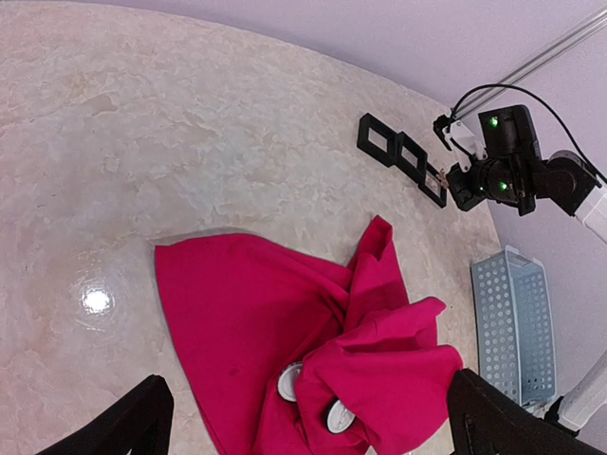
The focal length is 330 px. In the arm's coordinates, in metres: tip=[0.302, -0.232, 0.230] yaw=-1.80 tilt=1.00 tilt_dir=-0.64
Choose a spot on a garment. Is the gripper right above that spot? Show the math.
Garment: pixel (253, 307)
Spot straight below the gripper: (171, 374)
Error right in the picture ≈ 0.074 m
Error up in the picture ≈ 0.073 m
Picture right, in the arm's axes = (cos(yaw), sin(yaw)) = (cos(-1.80), sin(-1.80)) = (-0.227, -0.974)
Picture up, in the arm's axes = (-sin(yaw), cos(yaw)) = (0.974, -0.227)
Move = error right × picture right + error up × picture up = 0.074 × (-0.227, -0.974) + 0.073 × (0.974, -0.227) = (0.054, -0.089) m
Goal = tip + move = (0.302, -0.232) + (0.054, -0.089) = (0.356, -0.321) m
Distance to move = √(0.054² + (-0.089)²) = 0.104 m
Lined up (within 0.02 m)? 0.104 ≥ 0.02, so no
